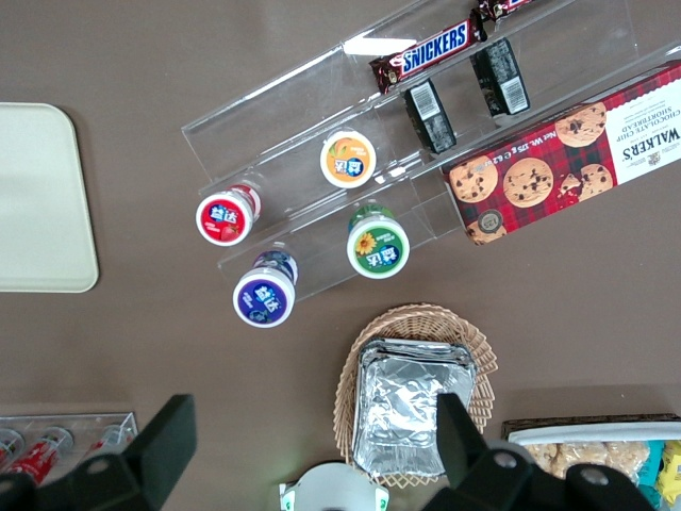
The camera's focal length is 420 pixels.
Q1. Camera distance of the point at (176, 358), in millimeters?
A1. 639 mm

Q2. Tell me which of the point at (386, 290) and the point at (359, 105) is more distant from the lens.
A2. The point at (386, 290)

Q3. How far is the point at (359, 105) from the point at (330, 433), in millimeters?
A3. 500 mm

